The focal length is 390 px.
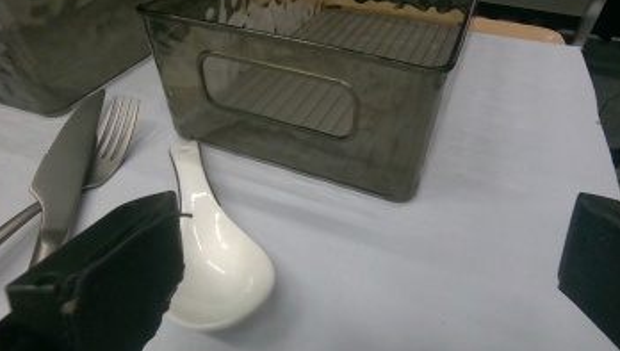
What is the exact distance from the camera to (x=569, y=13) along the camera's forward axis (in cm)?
140.5

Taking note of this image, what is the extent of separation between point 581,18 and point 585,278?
1.701 metres

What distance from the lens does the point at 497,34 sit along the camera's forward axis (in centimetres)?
38.7

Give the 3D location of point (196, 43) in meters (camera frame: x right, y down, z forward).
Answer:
(-0.054, -0.063, 0.189)

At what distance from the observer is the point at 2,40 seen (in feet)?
0.744

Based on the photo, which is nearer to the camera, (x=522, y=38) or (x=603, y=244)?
(x=603, y=244)

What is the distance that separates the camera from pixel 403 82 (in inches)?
6.18

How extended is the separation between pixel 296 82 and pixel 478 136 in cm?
13.2

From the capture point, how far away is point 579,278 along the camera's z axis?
0.248 feet

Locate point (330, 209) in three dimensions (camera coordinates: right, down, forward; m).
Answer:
(0.011, 0.017, 0.198)

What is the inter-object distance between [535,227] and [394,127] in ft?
0.297

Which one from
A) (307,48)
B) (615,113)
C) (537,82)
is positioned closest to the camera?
(307,48)

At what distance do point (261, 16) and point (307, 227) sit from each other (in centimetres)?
18.8

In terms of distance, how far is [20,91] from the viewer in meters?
0.252

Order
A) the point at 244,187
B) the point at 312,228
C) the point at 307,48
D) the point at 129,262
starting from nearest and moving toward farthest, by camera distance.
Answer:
the point at 129,262, the point at 307,48, the point at 312,228, the point at 244,187

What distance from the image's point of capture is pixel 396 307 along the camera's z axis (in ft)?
0.518

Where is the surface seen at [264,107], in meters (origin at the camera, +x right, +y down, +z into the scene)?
(-0.030, -0.045, 0.263)

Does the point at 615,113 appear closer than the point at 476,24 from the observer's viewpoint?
No

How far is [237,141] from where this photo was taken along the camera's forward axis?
221mm

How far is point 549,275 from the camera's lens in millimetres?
166

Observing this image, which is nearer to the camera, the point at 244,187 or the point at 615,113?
the point at 244,187

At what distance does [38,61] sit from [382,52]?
24.5cm

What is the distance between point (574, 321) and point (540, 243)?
4.0cm
